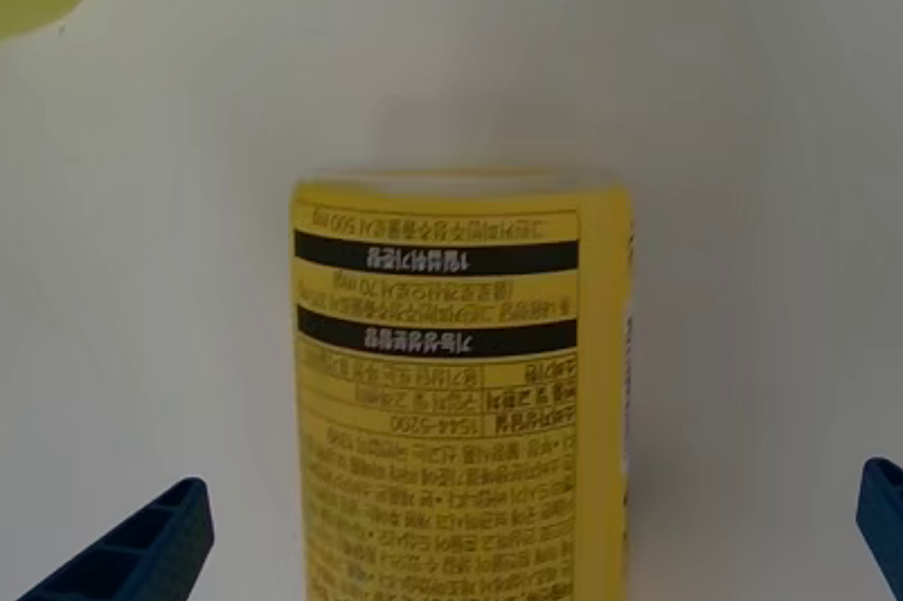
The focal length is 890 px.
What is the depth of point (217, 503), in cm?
25.0
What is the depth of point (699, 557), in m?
0.195
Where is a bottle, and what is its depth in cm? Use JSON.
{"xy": [462, 577], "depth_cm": 14.6}
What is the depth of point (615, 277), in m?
0.153
